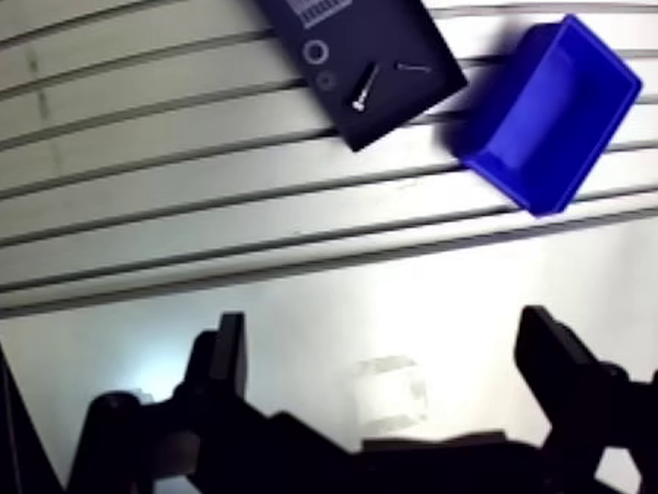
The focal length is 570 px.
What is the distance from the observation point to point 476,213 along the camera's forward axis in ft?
1.85

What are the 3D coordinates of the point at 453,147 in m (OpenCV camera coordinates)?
(0.121, -0.096, 0.534)

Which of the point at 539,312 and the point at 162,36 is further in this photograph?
the point at 162,36

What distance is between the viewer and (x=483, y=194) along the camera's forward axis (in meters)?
0.55

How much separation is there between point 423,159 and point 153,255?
0.28 m

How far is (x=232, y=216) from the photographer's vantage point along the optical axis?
53.8cm

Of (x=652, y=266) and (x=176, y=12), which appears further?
(x=652, y=266)

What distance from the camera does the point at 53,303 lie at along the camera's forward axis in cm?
54.8

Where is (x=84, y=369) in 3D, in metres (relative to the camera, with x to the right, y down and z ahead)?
(-0.264, 0.133, 0.562)

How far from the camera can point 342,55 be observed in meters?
0.49

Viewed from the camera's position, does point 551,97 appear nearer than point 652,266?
Yes

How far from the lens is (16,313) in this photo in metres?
0.54

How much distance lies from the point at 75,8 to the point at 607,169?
565mm

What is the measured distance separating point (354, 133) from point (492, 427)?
1.250ft

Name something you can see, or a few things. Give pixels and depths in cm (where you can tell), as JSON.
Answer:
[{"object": "tray", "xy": [382, 30], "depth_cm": 48.8}, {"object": "white barcode label", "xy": [319, 2]}, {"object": "slotted aluminium table", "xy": [106, 168], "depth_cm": 51.5}, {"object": "blue bin", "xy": [552, 100], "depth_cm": 52.6}]

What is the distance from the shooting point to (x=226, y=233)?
542 mm

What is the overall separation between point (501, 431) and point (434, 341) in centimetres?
16.4

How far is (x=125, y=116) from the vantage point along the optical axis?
0.50 m
